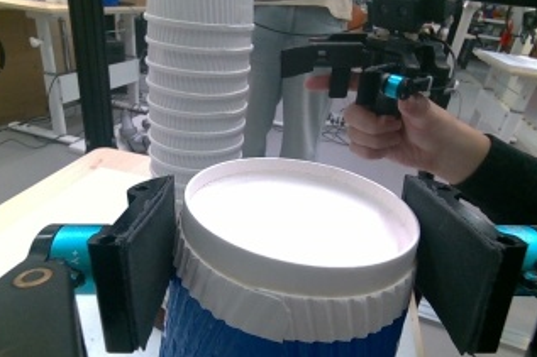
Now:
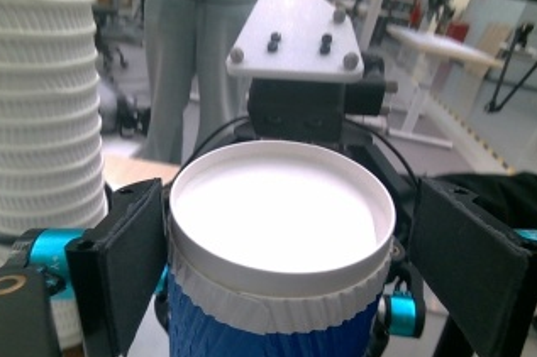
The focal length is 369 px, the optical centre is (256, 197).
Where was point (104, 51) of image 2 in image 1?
hidden
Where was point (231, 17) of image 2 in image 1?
hidden
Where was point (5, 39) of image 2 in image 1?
[199, 78]
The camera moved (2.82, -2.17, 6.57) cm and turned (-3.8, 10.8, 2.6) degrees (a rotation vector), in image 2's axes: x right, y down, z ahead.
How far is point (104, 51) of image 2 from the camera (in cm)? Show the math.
Same point in image 1: hidden, so can't triangulate
Depth ≈ 306.3 cm
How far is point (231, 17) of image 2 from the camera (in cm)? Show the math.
Same point in image 1: hidden, so can't triangulate
Depth ≈ 110.5 cm
